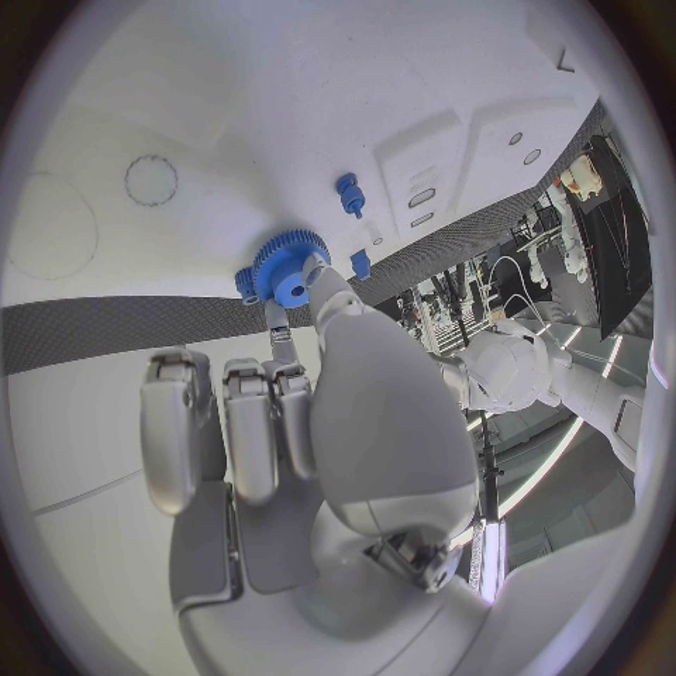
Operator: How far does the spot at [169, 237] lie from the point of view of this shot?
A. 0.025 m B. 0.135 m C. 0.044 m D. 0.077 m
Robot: D
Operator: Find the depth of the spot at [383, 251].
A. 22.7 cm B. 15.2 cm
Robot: A
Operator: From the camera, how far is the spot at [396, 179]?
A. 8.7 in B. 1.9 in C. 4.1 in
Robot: C
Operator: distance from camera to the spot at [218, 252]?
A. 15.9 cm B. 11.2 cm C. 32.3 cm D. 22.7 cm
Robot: B
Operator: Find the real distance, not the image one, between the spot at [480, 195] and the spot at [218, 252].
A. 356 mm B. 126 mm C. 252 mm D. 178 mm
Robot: C
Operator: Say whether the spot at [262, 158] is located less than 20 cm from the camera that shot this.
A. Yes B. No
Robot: A
